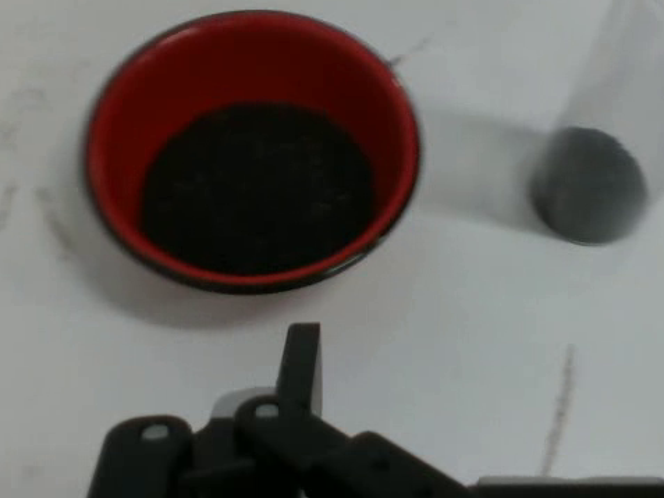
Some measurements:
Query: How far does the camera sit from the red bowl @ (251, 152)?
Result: 41.9 centimetres
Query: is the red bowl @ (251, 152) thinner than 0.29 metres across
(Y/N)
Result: Y
